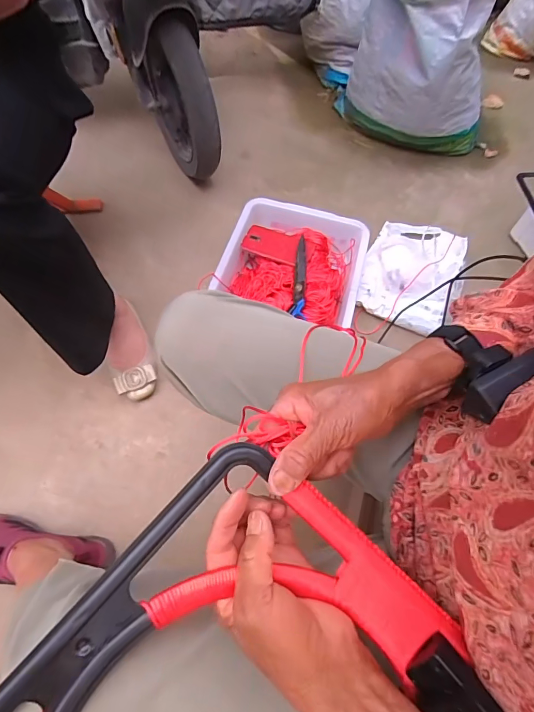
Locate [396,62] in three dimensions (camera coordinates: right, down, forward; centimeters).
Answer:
(33.5, -75.5, 97.7)

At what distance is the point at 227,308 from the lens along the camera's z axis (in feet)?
1.38

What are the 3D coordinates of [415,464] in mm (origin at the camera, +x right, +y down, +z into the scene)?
(142, 102, 365)

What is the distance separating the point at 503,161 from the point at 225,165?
34.13 inches

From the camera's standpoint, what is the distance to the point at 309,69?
141.3cm

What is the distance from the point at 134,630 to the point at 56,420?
614mm

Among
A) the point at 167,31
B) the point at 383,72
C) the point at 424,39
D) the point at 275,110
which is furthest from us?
the point at 275,110

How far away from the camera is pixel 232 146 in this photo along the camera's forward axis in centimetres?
114.9

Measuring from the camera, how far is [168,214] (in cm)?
109.2

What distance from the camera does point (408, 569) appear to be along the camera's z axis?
335 mm

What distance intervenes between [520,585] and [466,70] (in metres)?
1.20

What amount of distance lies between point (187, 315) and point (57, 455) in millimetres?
499

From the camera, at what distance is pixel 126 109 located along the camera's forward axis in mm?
1206

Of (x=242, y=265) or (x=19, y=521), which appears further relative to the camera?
(x=242, y=265)

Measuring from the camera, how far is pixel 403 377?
0.29 m

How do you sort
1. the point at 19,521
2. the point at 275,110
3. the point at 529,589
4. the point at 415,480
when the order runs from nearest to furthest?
the point at 529,589 < the point at 415,480 < the point at 19,521 < the point at 275,110

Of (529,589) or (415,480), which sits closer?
(529,589)

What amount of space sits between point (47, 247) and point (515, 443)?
1.784 feet

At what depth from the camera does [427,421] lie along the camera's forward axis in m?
0.38

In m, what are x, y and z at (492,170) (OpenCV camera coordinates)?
(0.696, -0.574, 1.165)

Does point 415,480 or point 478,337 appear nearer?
point 478,337

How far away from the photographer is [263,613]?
23.8 cm

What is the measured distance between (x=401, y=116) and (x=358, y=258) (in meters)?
0.54
